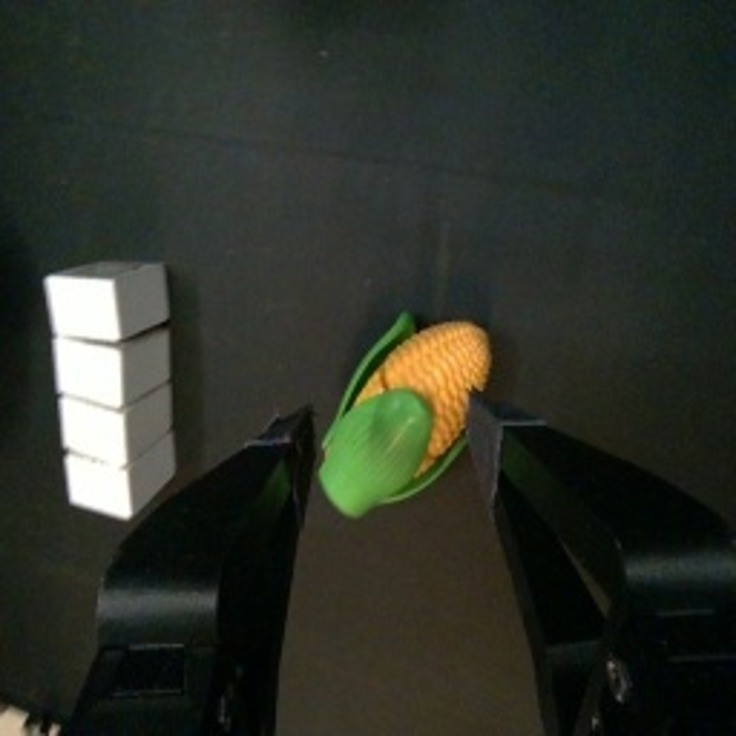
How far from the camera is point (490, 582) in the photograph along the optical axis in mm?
212

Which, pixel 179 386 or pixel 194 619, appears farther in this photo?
pixel 179 386

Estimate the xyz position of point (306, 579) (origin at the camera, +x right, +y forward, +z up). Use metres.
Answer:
(-0.034, 0.241, -0.086)

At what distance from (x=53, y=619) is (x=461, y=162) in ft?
1.129

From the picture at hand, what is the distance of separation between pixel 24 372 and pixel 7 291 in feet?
0.119

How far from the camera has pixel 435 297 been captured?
0.191 metres

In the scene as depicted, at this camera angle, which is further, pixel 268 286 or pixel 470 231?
pixel 268 286

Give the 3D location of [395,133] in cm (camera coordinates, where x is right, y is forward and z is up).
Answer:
(1.0, 18.2, 7.0)

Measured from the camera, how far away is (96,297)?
0.645ft

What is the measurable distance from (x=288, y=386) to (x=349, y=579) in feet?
0.268

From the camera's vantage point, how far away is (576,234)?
172mm

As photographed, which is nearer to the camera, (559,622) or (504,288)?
(559,622)

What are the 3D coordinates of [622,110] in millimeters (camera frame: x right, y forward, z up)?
(90, 159, 68)

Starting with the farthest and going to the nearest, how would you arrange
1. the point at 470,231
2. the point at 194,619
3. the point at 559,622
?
the point at 470,231 > the point at 559,622 > the point at 194,619

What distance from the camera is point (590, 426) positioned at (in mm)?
185

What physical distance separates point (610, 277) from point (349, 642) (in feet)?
0.608

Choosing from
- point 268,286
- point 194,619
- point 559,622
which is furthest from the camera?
point 268,286

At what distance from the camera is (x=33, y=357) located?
262 millimetres

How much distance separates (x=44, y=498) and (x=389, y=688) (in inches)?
9.14

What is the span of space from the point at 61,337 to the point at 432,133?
0.178 m

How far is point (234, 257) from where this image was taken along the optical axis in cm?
21.3

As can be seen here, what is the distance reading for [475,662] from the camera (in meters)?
0.223

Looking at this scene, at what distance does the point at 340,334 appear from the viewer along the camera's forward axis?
0.206 m
